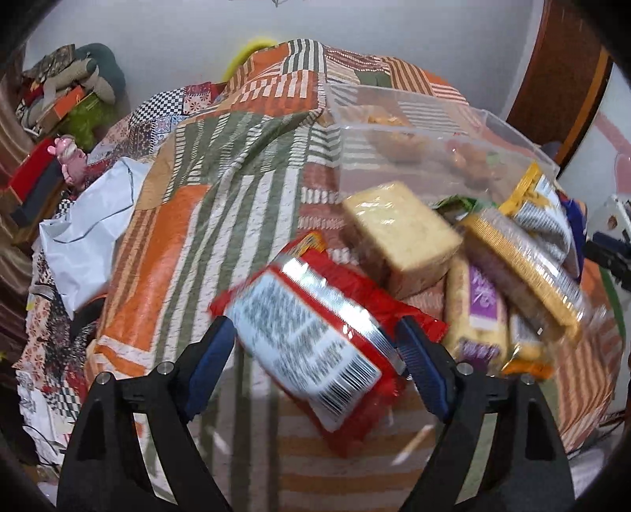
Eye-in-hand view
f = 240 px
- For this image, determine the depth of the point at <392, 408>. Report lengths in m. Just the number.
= 0.106
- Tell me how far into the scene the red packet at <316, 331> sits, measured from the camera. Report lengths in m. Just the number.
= 0.112
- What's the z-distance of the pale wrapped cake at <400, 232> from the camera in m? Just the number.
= 0.141
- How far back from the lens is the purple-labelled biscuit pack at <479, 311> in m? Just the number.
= 0.120
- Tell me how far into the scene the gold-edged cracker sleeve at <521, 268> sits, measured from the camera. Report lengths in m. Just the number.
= 0.106
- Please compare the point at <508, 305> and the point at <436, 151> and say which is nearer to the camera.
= point at <508, 305>
